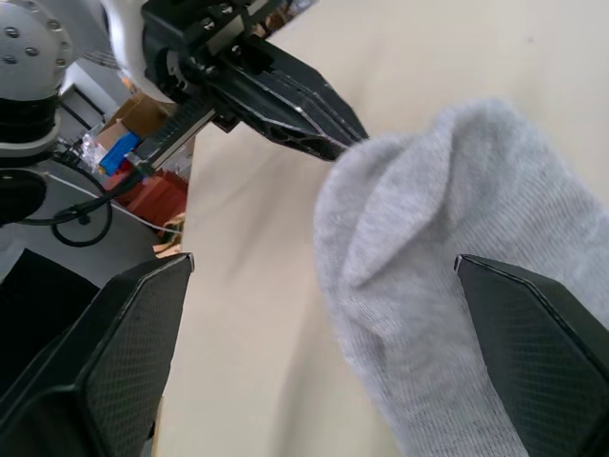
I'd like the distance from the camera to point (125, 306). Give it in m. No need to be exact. Point (125, 306) sits about 0.07 meters away.
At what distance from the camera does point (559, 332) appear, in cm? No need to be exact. I'd estimate 6 centimeters.
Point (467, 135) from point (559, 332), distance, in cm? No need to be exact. Just about 7 centimeters.
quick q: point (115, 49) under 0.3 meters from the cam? Yep
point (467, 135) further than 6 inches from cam Nope
